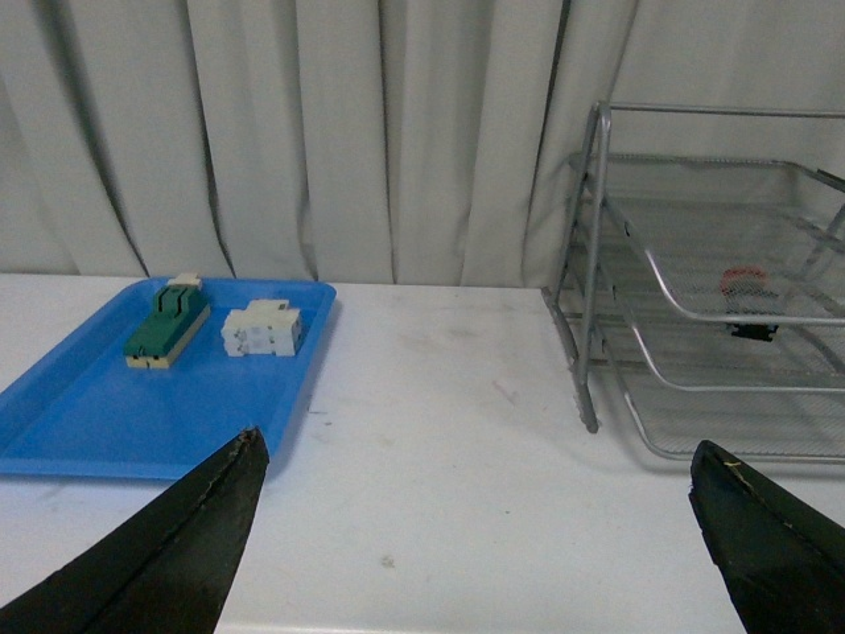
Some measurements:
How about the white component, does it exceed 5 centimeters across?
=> Yes.
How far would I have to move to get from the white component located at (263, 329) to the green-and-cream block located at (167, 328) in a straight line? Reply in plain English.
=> The segment joining the white component and the green-and-cream block has a length of 11.1 centimeters.
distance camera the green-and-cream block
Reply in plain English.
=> From where the picture was taken, the green-and-cream block is about 58.5 centimeters away.
